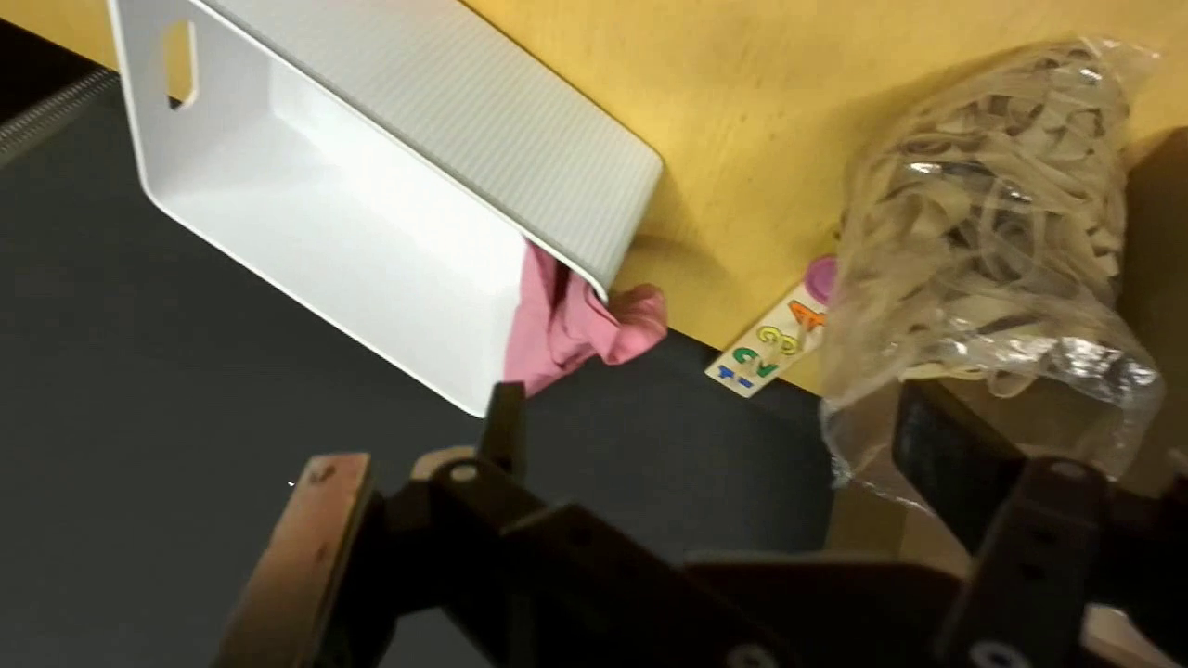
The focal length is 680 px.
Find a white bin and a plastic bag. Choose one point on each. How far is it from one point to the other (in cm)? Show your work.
White bin: at (311, 154), depth: about 71.4 cm
Plastic bag: at (984, 225), depth: about 31.7 cm
Gap in the image plane: about 49.7 cm
Depth gap = 71.4 - 31.7 = 39.7 cm
Distance = sqrt(gap in the image plane^2 + depth gap^2) = sqrt(49.7^2 + 39.7^2) = 63.6 cm
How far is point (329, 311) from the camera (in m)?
0.649
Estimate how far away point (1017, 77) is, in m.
0.361
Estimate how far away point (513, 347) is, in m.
0.588
